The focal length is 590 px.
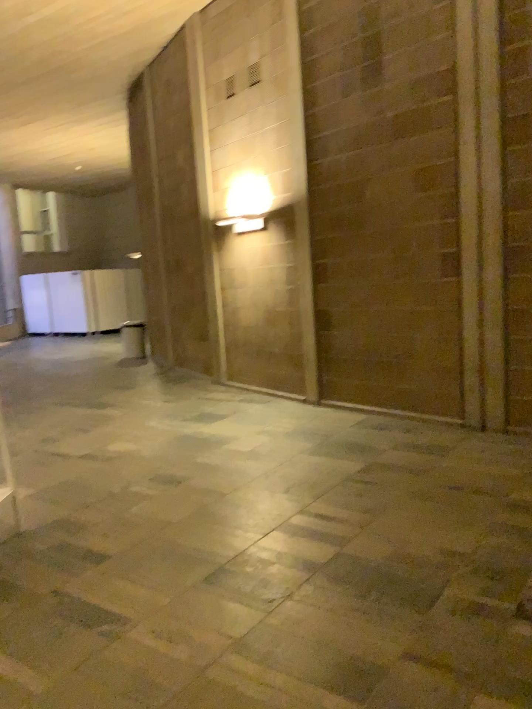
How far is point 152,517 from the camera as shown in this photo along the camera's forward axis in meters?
3.70

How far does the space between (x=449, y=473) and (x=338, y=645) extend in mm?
2084

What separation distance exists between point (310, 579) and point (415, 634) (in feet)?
2.03

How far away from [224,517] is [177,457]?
137 centimetres

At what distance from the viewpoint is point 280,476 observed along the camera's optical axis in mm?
4316

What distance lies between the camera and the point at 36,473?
4.72 metres

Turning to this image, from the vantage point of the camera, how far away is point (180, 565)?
3.06 m

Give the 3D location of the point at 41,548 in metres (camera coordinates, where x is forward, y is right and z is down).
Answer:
(3.37, -1.28, 1.16)

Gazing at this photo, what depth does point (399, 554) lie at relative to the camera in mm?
3041

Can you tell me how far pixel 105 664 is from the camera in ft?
7.54

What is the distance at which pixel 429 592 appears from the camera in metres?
2.66

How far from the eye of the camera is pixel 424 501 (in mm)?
3695

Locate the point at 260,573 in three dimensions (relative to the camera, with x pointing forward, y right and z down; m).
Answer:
(2.93, -0.02, 1.13)

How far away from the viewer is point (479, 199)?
4.87 m

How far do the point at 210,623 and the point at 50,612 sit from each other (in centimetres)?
77

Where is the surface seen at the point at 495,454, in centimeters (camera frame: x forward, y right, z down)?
(446, 175, 82)

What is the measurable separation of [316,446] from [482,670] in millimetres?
2855
